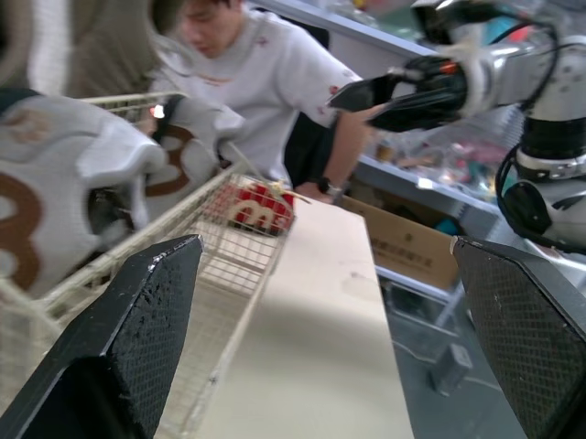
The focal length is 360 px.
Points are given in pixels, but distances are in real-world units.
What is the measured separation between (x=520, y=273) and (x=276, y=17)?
0.98m

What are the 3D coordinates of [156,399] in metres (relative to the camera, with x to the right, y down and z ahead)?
(-0.027, 0.036, 0.071)

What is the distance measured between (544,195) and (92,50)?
1.336 ft

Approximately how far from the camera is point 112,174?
154mm

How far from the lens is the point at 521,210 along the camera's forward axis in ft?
1.22

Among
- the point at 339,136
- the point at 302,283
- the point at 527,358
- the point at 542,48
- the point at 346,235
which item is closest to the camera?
the point at 527,358

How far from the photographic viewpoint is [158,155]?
7.04 inches

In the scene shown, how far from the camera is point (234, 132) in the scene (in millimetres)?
307

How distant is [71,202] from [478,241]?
0.15m

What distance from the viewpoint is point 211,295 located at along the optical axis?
0.37 meters

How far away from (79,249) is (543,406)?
0.16 metres

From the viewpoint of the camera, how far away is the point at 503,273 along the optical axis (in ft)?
0.25

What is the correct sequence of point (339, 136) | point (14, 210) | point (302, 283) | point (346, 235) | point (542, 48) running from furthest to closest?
1. point (339, 136)
2. point (346, 235)
3. point (302, 283)
4. point (542, 48)
5. point (14, 210)

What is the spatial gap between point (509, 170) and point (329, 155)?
1.986ft

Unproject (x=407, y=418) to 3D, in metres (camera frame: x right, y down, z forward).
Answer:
(0.100, 0.176, 0.316)

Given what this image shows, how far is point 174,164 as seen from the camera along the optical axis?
280mm

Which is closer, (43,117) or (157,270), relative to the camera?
(157,270)

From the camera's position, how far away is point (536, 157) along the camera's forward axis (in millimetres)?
346

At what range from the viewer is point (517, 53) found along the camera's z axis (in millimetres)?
298

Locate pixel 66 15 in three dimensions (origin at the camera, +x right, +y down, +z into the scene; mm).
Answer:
(-145, -130, 225)

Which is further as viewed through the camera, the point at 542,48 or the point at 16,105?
the point at 542,48

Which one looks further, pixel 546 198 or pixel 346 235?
pixel 346 235
